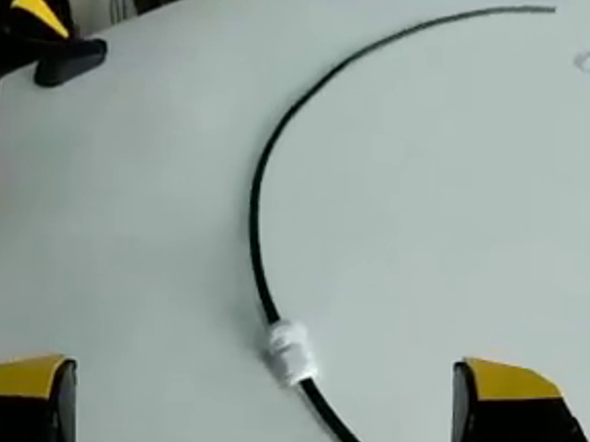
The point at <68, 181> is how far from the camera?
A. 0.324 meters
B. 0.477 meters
A
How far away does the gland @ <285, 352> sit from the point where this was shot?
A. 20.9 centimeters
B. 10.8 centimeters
A
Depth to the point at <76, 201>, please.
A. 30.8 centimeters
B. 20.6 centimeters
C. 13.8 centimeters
A
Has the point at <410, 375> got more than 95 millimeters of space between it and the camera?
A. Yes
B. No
A
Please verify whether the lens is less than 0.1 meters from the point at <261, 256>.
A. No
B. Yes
A
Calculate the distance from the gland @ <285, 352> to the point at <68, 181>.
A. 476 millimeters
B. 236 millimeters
B
